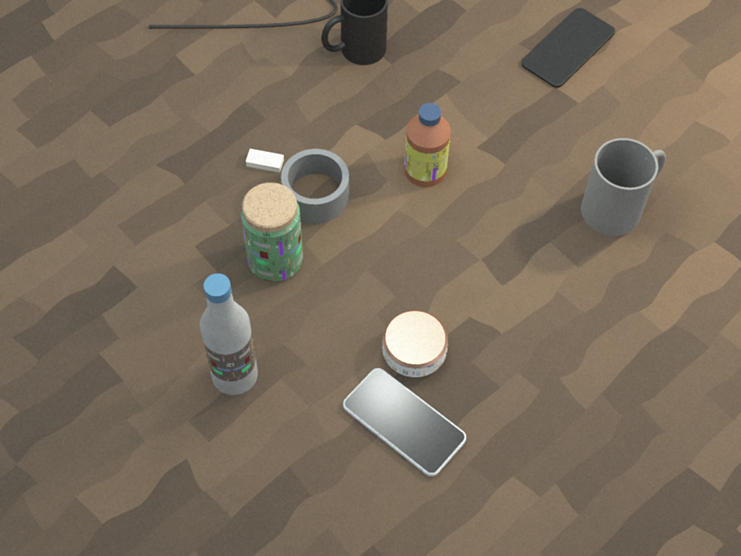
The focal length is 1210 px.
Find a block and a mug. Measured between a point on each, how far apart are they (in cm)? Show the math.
Block: pixel (265, 160), depth ≈ 173.4 cm
Mug: pixel (624, 171), depth ≈ 168.9 cm
Gap in the image plane ≈ 50.7 cm
Depth gap = 173.4 − 168.9 = 4.5 cm
Distance = √(gap in the image plane² + depth gap²) = √(50.7² + 4.5²) = 50.9 cm
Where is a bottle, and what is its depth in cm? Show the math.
Location: (227, 339)
Edges: (203, 339), (250, 328)
Span in pixels = √((250 − 203)² + (339 − 328)²) = 48 px
Real span ≈ 5.8 cm
Depth = focal length × real span ÷ span in pixels = 1210 × 5.8 ÷ 48 = 146.2 cm
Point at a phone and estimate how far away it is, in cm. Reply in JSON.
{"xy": [568, 47], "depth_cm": 185.2}
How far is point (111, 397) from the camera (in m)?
1.556
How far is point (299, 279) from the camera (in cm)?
164.8
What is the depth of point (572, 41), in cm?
185.8
